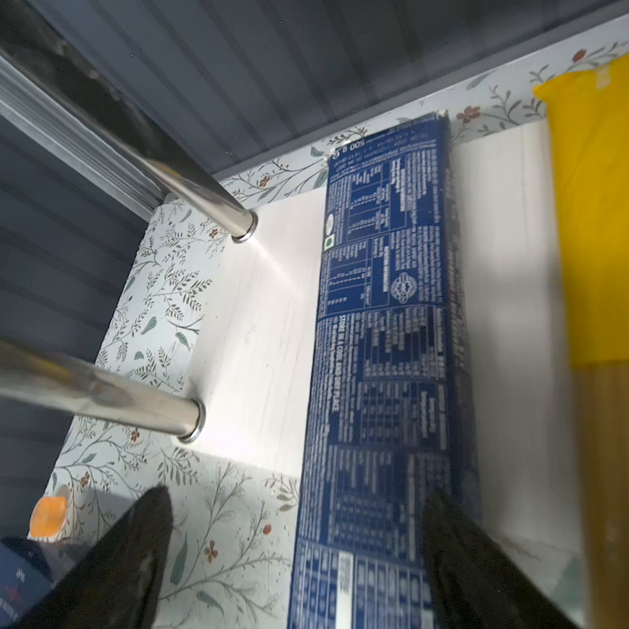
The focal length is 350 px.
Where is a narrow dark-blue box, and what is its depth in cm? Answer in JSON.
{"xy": [388, 354], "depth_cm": 15.9}
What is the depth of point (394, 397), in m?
0.150
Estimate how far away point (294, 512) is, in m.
0.255
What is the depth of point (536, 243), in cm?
17.5
